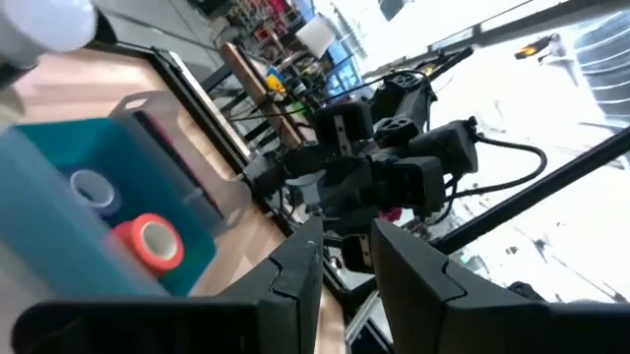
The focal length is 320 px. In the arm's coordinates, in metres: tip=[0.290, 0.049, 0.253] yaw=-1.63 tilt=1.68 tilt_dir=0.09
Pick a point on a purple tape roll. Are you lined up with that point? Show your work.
Purple tape roll: at (94, 187)
Going straight down, the gripper lands: below the picture
Gap right in the picture ≈ -0.125 m
Gap up in the picture ≈ 0.216 m
Picture right, in the arm's axes = (cos(yaw), sin(yaw)) = (cos(-1.63), sin(-1.63)) = (-0.059, -0.998)
Picture up, in the arm's axes = (-sin(yaw), cos(yaw)) = (0.998, -0.059)
Move = gap right × picture right + gap up × picture up = -0.125 × (-0.059, -0.998) + 0.216 × (0.998, -0.059) = (0.223, 0.112) m
Goal = tip + move = (0.290, 0.049) + (0.223, 0.112) = (0.513, 0.161) m
Length of the move = √(0.223² + 0.112²) = 0.250 m
Lined up (within 0.02 m)? 0.250 ≥ 0.02, so no
